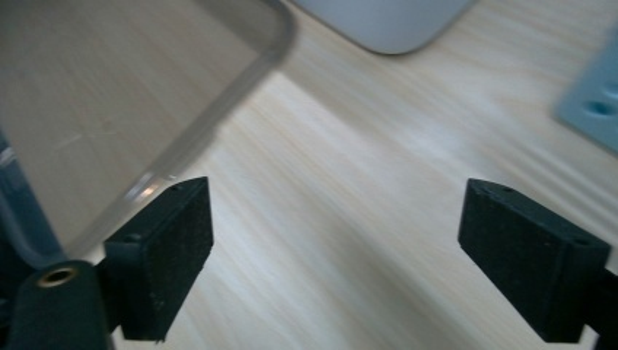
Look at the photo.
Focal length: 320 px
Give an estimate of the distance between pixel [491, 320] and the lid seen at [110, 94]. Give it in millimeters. Looks like 276 millimeters.
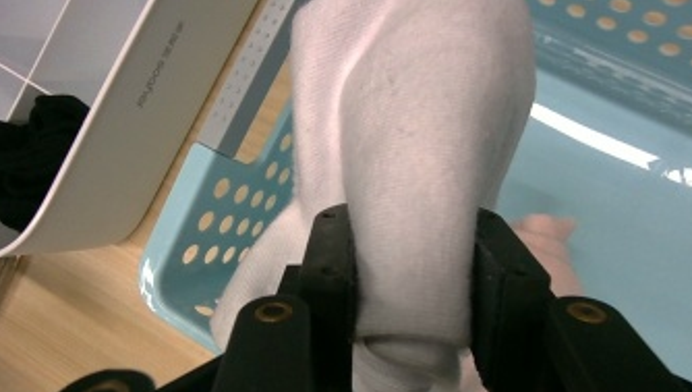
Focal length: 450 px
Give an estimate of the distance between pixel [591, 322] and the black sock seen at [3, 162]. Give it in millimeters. Looks like 239 millimeters.
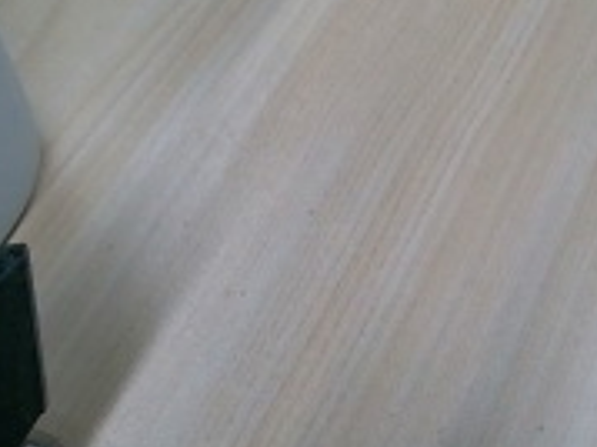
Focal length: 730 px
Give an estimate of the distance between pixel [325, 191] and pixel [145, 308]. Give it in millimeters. Looks like 50 millimeters.
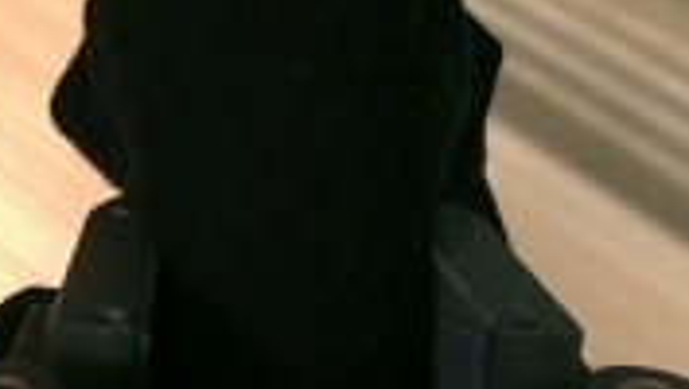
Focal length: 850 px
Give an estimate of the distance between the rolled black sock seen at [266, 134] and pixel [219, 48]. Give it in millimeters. Looks like 10 millimeters.
